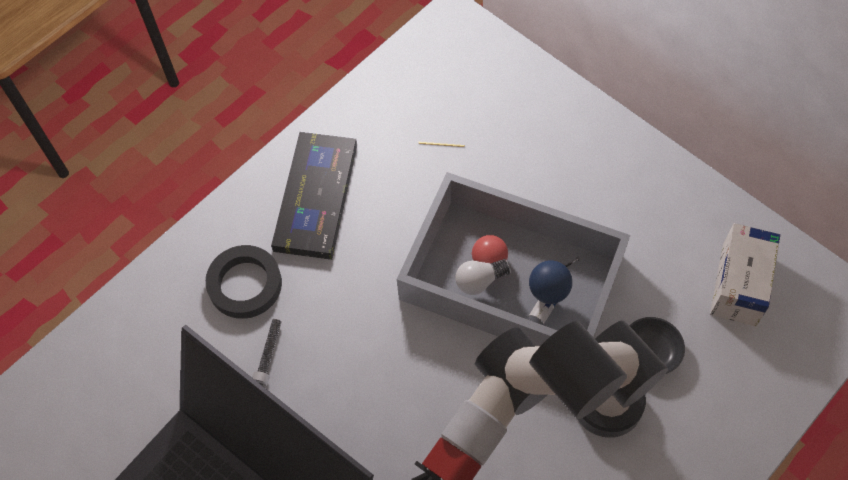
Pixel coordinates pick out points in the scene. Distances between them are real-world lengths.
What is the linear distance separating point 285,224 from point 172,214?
42.66 inches

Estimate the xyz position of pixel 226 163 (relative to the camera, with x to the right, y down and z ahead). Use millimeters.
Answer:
(-512, -198, 2753)

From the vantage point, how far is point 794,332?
1609 mm

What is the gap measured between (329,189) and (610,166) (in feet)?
1.518

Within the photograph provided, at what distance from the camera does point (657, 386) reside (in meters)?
1.575

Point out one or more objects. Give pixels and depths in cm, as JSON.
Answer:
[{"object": "ball", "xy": [489, 250], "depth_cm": 161.9}]

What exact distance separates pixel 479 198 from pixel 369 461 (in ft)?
1.449

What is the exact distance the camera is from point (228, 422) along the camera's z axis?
1.482 metres

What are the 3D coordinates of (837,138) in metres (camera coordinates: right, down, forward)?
(0.640, -0.157, 1.644)

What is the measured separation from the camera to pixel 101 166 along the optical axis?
2758 mm

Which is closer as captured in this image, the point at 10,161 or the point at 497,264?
the point at 497,264

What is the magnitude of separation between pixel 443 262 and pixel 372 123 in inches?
11.40

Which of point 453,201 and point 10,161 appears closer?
point 453,201

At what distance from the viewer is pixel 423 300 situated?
1612 mm

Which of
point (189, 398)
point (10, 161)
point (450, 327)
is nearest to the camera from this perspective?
point (189, 398)

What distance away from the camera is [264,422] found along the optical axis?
141.4 centimetres

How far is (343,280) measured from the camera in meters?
1.666

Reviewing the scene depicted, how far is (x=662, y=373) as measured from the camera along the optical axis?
1398 mm
